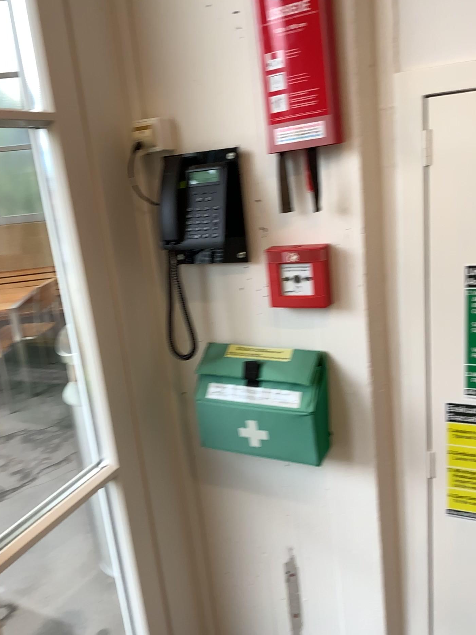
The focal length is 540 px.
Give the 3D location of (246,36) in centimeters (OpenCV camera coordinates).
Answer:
(2, -57, 110)

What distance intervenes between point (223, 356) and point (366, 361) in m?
0.33

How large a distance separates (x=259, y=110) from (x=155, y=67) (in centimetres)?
28

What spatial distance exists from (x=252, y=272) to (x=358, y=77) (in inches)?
18.3

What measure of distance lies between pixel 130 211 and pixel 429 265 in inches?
26.8

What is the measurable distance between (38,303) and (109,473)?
0.58 metres

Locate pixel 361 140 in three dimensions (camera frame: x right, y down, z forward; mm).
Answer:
(245, -351, 1069)

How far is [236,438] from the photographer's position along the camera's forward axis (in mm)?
1307

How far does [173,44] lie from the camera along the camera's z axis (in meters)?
1.17

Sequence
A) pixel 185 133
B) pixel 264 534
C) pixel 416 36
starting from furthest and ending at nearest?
pixel 264 534 > pixel 185 133 > pixel 416 36

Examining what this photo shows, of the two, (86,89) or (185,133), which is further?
(185,133)

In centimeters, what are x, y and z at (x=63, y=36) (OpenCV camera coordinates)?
(-35, -56, 107)

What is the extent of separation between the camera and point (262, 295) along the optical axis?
1247 millimetres

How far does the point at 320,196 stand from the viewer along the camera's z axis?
44.3 inches

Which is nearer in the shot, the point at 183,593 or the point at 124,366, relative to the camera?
the point at 124,366

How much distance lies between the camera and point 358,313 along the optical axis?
1156 mm

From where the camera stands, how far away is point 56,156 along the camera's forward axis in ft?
3.59

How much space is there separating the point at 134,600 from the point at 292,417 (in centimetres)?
68

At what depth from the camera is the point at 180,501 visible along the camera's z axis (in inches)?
59.0

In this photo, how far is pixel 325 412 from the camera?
1250mm

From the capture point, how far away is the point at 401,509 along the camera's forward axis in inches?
51.0

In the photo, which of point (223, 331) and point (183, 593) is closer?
point (223, 331)

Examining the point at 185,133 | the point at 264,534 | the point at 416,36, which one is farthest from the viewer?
the point at 264,534
